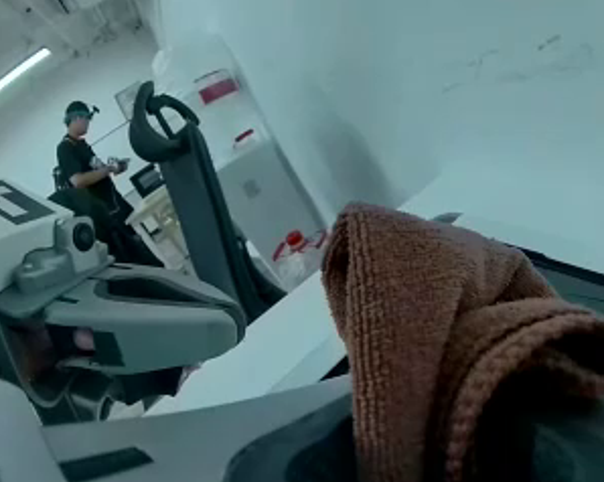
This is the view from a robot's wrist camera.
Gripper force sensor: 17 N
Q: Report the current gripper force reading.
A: 17 N
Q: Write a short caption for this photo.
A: Robot gripper with a brown cloth indoors
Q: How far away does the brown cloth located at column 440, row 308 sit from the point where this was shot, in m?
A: Close to 0.070 m.
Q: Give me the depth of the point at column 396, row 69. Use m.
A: Close to 0.401 m.
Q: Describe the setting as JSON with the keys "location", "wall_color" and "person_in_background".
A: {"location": "indoor room", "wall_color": "white", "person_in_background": true}
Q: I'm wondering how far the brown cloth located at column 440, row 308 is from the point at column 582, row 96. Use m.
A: It comes to 0.279 m.
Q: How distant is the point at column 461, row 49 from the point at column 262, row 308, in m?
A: I get 0.689 m.
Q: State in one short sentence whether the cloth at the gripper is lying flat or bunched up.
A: The cloth is bunched up and draped in folds.
